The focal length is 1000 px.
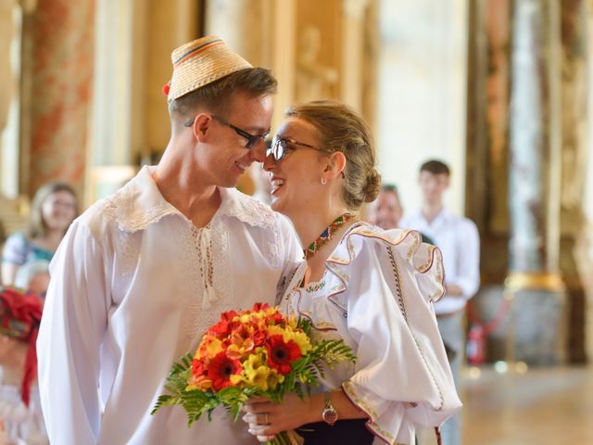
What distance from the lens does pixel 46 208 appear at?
21.5 feet

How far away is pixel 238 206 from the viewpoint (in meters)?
3.08

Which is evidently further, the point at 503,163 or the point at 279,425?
the point at 503,163

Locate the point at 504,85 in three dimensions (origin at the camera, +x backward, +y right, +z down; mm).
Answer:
(-15523, 3235, -2126)

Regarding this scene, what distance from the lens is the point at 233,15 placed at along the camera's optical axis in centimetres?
1069

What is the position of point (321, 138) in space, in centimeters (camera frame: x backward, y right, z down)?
(-296, 8, -25)

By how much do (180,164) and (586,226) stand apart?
564 inches

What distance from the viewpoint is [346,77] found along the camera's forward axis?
51.9 ft

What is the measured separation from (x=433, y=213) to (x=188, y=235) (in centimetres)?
470

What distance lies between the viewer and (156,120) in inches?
438

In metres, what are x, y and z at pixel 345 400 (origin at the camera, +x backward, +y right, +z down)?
(-2.62, 0.13, 0.47)

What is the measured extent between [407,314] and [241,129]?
73 cm

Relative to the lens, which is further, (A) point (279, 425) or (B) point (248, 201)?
(B) point (248, 201)

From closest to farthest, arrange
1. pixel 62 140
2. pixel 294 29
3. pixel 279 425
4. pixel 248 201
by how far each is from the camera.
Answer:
pixel 279 425
pixel 248 201
pixel 62 140
pixel 294 29

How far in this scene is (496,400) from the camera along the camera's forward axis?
10586 millimetres

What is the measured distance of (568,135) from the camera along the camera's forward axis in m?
15.5

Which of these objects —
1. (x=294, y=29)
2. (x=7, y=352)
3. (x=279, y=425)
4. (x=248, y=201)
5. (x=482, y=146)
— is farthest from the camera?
(x=482, y=146)

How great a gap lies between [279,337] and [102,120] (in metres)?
8.77

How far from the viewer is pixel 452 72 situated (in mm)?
16750

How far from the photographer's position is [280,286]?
3104mm

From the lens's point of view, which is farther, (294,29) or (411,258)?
(294,29)

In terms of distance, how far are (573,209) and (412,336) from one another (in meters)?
13.7

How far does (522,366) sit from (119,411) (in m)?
12.1
